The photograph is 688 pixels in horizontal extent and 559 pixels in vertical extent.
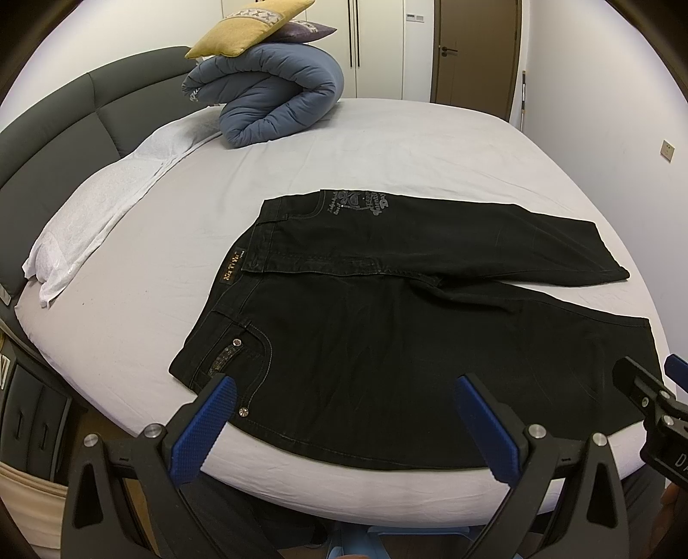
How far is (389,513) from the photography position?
0.761ft

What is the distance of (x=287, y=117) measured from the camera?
93.2 centimetres

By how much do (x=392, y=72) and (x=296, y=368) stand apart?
2954 mm

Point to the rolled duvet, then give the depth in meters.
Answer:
[275, 99], 0.944 meters

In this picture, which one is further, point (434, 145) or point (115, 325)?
point (434, 145)

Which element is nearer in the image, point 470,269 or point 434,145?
point 470,269

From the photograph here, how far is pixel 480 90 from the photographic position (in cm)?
202.7

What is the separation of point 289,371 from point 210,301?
0.216 metres

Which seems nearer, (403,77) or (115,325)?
(115,325)

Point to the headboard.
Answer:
(64, 125)

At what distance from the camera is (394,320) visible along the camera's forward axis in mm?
395

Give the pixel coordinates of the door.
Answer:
(477, 47)

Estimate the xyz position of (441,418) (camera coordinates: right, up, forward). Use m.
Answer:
(0.124, -0.152, 0.296)

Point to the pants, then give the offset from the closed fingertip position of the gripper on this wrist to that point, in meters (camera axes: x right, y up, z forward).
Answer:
[387, 344], offset (0.063, -0.032, 0.241)

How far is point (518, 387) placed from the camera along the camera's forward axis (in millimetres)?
307

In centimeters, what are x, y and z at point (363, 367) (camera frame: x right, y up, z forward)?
(2.8, -9.5, 35.0)

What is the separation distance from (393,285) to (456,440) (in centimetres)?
26.0

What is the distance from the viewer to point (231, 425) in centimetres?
30.5

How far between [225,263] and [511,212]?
2.187ft

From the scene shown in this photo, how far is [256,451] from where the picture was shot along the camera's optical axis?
28.3 centimetres

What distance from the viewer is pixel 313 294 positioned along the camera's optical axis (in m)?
0.434
